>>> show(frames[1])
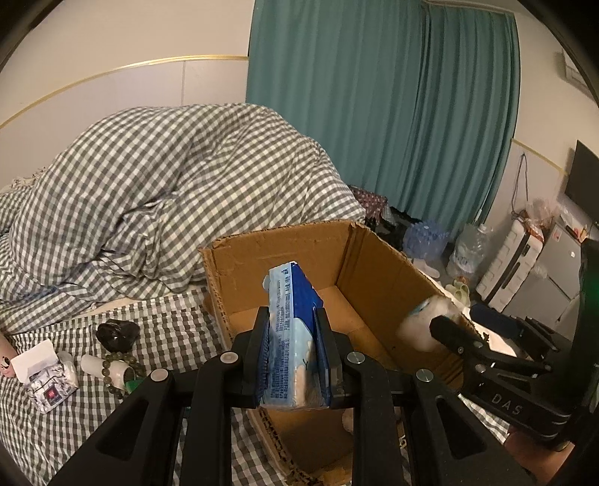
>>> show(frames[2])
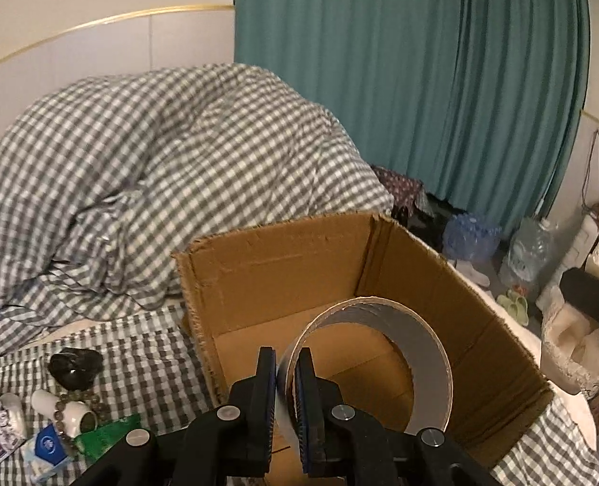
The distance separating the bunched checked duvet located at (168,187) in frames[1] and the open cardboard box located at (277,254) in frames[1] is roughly 219 millimeters.
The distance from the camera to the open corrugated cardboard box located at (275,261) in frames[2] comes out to 310 millimeters.
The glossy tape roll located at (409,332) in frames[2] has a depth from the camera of 146 millimeters.
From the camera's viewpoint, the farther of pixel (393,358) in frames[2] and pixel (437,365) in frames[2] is pixel (393,358) in frames[2].
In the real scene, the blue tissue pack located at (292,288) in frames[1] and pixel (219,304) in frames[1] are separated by 114 millimeters, point to point.
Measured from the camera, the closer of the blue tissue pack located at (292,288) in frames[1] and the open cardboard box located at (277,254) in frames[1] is the blue tissue pack.
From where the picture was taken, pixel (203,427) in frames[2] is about 64 millimeters away.
